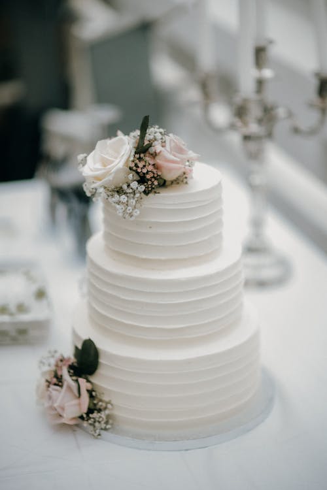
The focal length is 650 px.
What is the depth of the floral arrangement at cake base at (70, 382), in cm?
202.5
